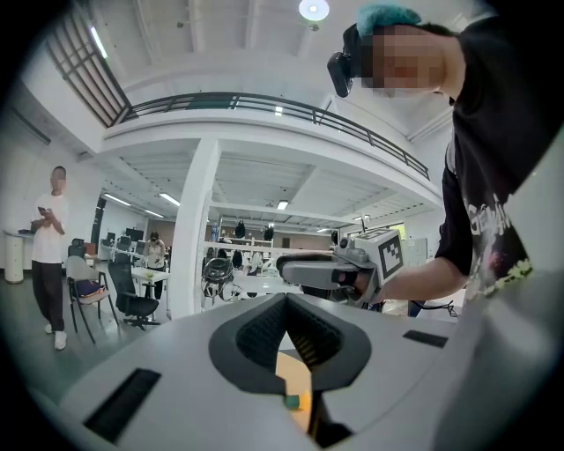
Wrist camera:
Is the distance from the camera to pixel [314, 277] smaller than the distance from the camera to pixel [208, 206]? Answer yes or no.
yes
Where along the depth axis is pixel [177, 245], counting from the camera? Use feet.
3.5 feet
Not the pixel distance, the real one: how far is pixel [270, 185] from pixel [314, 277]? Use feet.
9.8 feet
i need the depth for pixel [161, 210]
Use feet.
15.0 feet
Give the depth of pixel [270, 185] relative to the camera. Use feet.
9.7 feet
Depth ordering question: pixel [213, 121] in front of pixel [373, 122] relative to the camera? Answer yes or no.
yes
